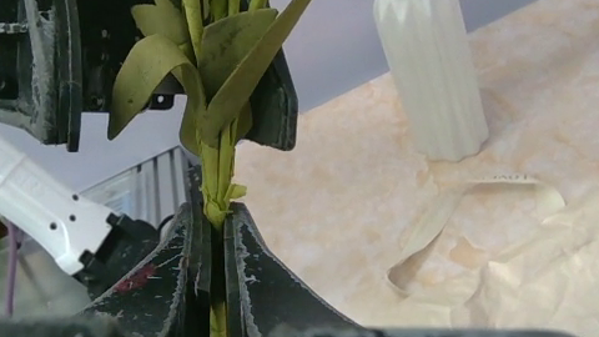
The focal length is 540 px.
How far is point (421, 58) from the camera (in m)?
0.522
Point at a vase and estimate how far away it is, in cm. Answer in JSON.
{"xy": [417, 11], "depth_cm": 49.2}
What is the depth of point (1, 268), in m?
0.837
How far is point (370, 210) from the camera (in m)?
0.609
